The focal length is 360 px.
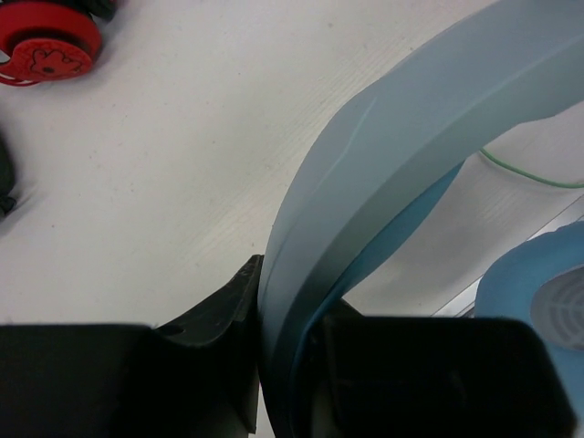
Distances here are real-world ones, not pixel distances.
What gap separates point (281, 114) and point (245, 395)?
29.6 centimetres

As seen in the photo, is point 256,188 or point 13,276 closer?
point 256,188

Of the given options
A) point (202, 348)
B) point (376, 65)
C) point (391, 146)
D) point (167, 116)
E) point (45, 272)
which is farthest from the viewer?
point (45, 272)

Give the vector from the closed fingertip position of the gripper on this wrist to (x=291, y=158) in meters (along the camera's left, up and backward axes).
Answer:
(-0.003, 0.079, -0.195)

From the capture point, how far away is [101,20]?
361mm

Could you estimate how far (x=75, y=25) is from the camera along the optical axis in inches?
12.14

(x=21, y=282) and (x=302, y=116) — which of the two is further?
(x=21, y=282)

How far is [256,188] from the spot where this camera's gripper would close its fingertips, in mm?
210

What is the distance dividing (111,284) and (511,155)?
0.414 m

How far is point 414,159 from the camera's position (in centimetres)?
6.5

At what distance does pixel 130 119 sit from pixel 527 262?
14.53 inches

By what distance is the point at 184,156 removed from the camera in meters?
0.358

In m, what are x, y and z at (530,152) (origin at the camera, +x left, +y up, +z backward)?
(-0.212, 0.063, -0.316)

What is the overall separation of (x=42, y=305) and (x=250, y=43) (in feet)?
1.174

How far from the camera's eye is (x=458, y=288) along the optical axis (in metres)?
0.332

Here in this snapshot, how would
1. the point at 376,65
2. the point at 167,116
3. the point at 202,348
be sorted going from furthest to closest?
the point at 167,116 > the point at 376,65 > the point at 202,348

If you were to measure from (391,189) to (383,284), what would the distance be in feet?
0.947

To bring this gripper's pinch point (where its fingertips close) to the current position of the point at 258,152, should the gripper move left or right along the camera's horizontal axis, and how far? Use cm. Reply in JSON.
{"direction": "left", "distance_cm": 2.9}

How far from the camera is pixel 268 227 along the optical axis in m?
0.351

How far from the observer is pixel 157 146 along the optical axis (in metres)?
0.362

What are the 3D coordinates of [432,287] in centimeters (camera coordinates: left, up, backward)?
(-13.0, -6.0, -33.5)

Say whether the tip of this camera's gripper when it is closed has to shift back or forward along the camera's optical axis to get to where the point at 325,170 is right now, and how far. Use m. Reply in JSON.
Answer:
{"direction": "back", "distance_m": 0.067}

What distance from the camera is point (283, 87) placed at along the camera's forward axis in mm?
341

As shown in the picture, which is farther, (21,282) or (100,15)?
(21,282)

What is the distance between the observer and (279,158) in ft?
1.135

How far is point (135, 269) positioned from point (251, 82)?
0.739ft

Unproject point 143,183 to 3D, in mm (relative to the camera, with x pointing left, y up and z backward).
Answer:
(155, 41, -366)
